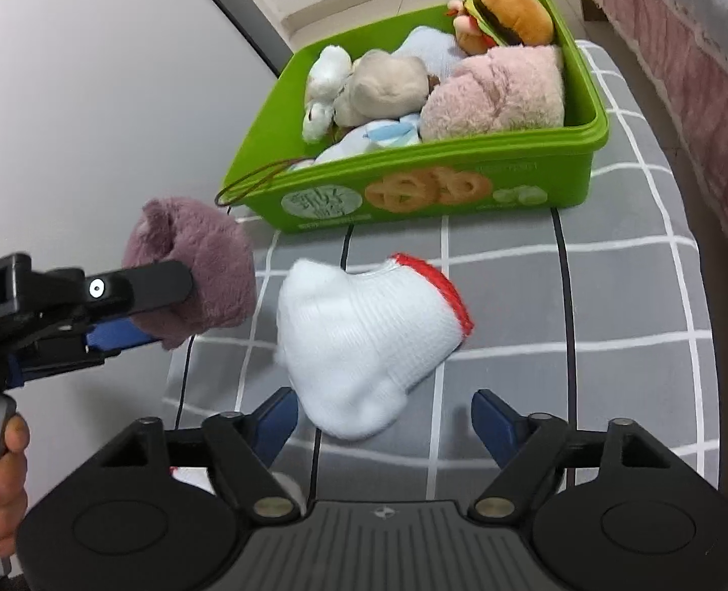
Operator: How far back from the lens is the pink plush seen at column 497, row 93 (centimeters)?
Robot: approximately 17.1 cm
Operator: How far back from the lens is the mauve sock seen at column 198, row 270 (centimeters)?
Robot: approximately 14.2 cm
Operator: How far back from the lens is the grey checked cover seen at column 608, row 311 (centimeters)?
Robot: approximately 16.4 cm
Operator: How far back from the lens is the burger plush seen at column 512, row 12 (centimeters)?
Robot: approximately 19.2 cm
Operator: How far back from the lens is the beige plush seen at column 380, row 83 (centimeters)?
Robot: approximately 22.2 cm
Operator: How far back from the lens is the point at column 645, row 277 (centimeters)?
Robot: approximately 16.0 cm
